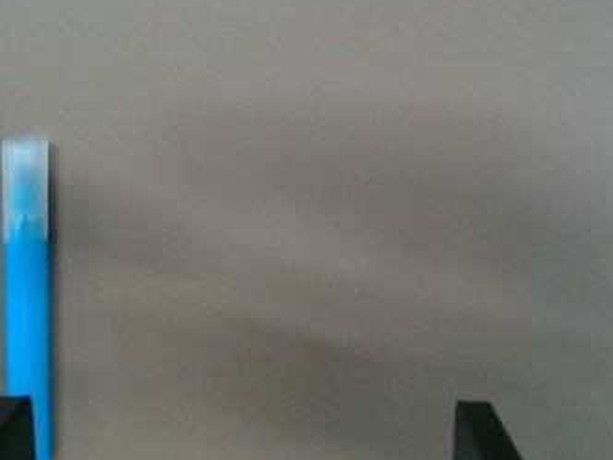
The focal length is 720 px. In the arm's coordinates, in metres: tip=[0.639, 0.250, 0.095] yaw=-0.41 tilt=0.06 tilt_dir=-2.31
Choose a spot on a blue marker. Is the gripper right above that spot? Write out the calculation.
Blue marker: pixel (23, 156)
Going straight down, the gripper lands at: (272, 274)
Gap right in the picture: about -0.087 m
Gap up in the picture: about 0.045 m
Picture right, in the arm's axes = (cos(yaw), sin(yaw)) = (cos(-0.41), sin(-0.41)) = (0.917, -0.399)
Picture up, in the arm's axes = (-sin(yaw), cos(yaw)) = (0.399, 0.917)
Move = gap right * picture right + gap up * picture up = -0.087 * (0.917, -0.399) + 0.045 * (0.399, 0.917) = (-0.062, 0.076) m
Target = tip + move = (0.639, 0.250) + (-0.062, 0.076) = (0.577, 0.326) m
Distance to move = sqrt((-0.062)^2 + 0.076^2) = 0.098 m
Lined up (within 0.02 m)? 0.098 >= 0.02, so no
